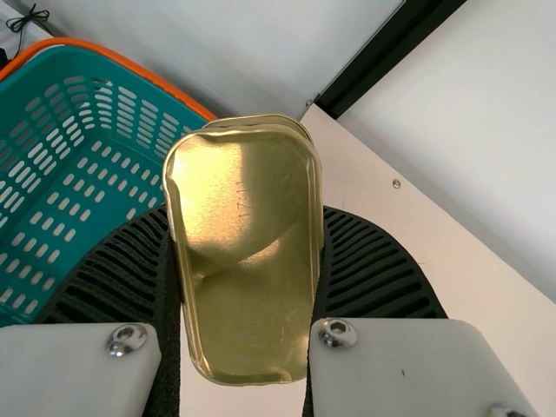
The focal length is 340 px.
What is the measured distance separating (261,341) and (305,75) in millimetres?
473

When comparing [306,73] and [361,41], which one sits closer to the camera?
[361,41]

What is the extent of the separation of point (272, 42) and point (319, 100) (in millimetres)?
114

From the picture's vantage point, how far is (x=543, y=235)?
541mm

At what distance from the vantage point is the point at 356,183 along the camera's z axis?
1.550 feet

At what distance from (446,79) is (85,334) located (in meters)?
0.46

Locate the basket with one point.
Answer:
[100,183]

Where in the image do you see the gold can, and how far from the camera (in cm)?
(248,261), 10.7 cm

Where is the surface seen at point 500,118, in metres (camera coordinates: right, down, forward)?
(0.276, -0.105, 0.415)

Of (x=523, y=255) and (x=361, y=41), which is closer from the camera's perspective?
(x=361, y=41)

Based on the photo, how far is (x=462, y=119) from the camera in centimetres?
44.1

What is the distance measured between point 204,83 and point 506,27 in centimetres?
48.3

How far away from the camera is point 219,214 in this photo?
10.4cm

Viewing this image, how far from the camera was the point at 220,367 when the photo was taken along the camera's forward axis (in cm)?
11.5

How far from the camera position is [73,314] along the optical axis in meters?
0.08

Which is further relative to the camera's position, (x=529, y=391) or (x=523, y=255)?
(x=523, y=255)

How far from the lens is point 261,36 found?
19.61 inches

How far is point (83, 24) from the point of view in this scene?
2.200 feet

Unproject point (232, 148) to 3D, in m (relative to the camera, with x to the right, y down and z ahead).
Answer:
(-0.013, -0.016, 0.099)
